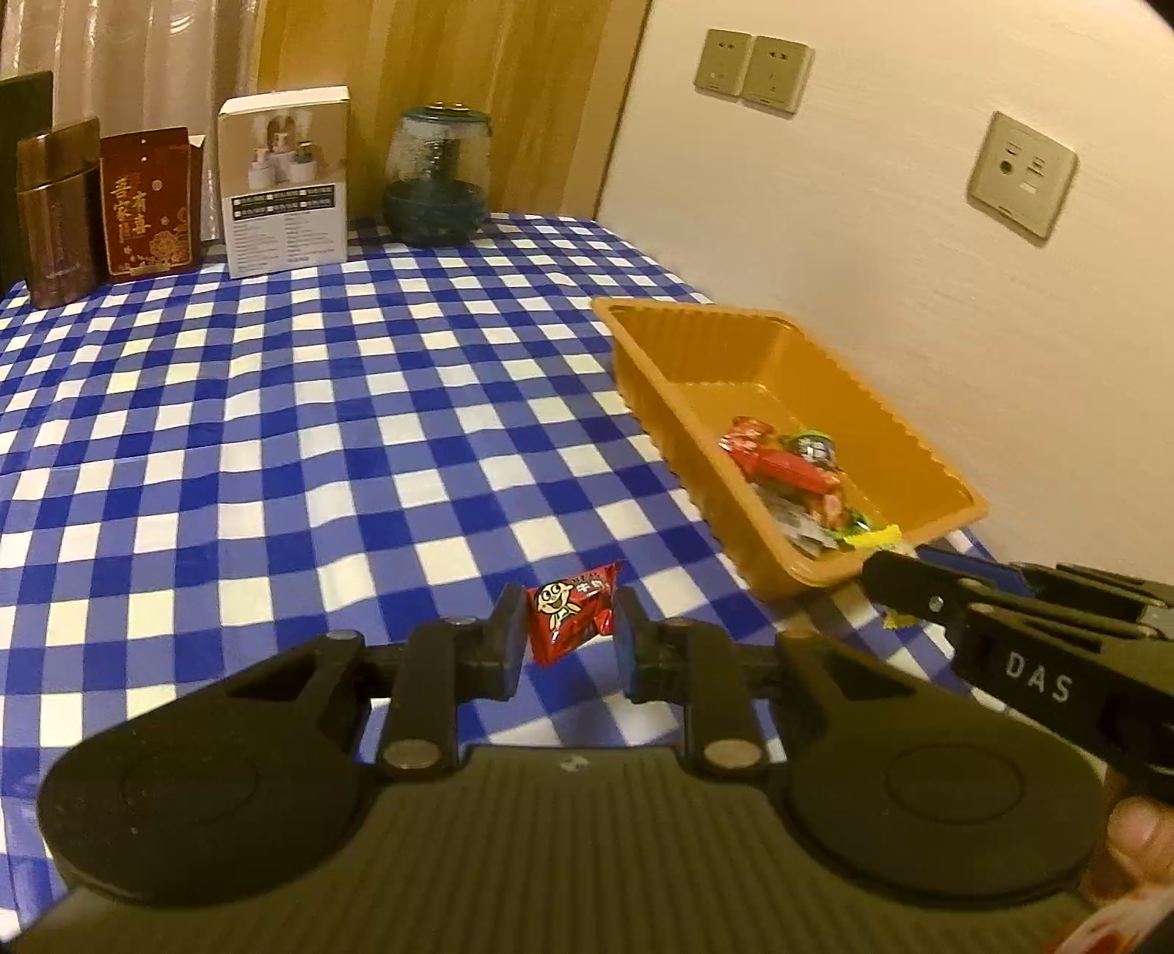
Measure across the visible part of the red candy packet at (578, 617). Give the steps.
Physical size ≈ 2.0 cm
Edge pixels: (566, 578), (586, 643)
Size in the image = √((586 - 566)² + (643 - 578)²) = 68 px
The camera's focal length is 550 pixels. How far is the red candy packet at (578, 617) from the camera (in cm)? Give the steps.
Depth = focal length × physical size / size in the image = 550 × 2.0 / 68 = 16.2 cm
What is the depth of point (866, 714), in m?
0.06
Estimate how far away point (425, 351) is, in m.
0.43
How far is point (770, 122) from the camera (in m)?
0.49
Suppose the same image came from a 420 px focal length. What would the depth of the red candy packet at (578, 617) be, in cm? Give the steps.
Depth = focal length × physical size / size in the image = 420 × 2.0 / 68 = 12.4 cm
